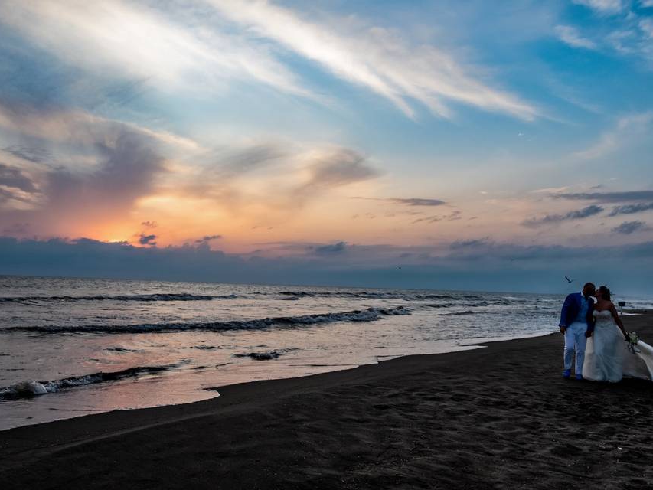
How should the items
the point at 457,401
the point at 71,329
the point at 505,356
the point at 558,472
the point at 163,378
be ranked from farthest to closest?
the point at 71,329
the point at 505,356
the point at 163,378
the point at 457,401
the point at 558,472

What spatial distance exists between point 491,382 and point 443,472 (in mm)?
5446

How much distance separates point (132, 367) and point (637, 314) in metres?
42.8

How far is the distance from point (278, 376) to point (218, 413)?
13.4ft

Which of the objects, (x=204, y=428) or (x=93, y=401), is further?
(x=93, y=401)

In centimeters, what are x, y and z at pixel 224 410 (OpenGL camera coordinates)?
(-153, -251, -682)

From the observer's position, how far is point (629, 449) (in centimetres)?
528

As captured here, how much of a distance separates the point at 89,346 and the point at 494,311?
37221 mm

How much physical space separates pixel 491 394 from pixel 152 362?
8.89 m

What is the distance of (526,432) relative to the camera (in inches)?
230

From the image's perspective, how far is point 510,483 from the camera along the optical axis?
4.24 m

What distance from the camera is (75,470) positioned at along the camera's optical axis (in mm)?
4466

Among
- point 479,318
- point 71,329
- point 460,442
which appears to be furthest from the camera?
point 479,318

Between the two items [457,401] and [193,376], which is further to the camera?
[193,376]

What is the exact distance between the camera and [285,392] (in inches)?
330

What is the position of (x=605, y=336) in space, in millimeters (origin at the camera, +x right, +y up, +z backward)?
(6201, -2043, -9788)

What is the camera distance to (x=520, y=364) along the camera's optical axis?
1206 centimetres

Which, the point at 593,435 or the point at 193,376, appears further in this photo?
the point at 193,376

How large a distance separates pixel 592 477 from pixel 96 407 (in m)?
7.22

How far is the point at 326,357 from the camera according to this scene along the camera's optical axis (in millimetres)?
14035

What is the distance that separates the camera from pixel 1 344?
15.2 metres

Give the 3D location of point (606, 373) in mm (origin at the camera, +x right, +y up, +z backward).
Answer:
(6055, -2777, -9503)

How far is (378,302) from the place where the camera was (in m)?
58.7
